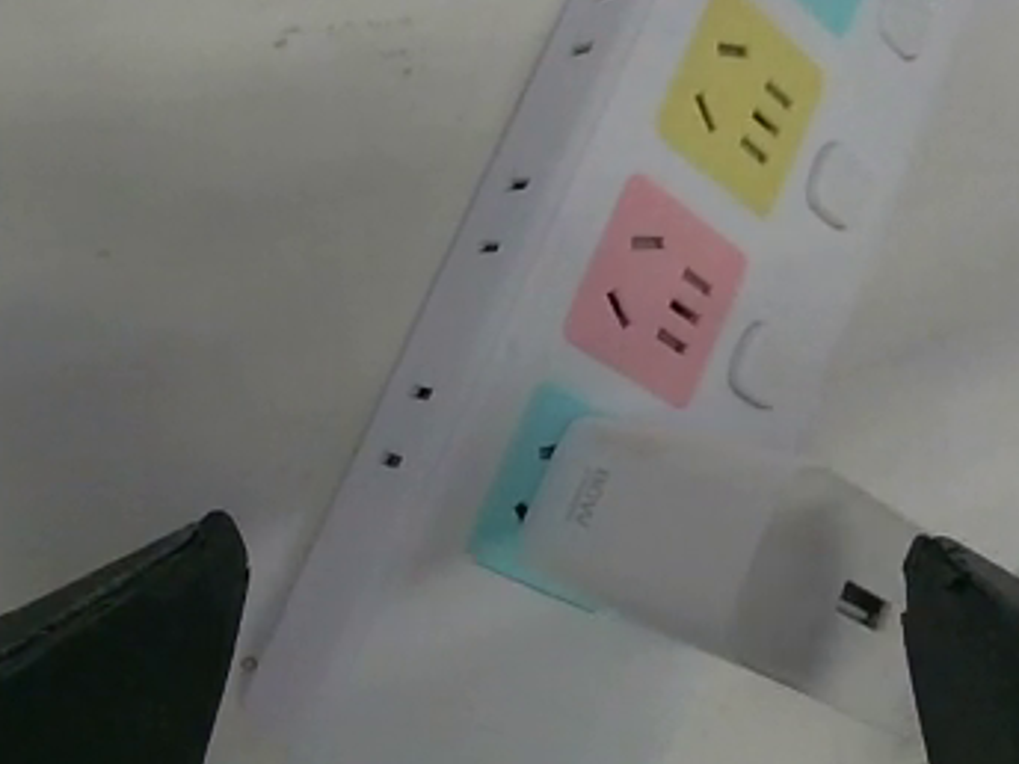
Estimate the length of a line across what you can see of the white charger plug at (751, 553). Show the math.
Physical size ≈ 3.0 cm
Opposite edges: (708, 654), (792, 461)
Size in the image = √((792 - 708)² + (654 - 461)²) = 210 px
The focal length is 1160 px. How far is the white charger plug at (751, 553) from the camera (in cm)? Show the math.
Distance = focal length × physical size / size in the image = 1160 × 3.0 / 210 = 16.6 cm
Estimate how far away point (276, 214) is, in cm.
20.1
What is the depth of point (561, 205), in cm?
20.0
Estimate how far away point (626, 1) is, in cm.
20.6
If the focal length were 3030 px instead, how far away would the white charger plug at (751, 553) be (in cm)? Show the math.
Distance = focal length × physical size / size in the image = 3030 × 3.0 / 210 = 43.3 cm
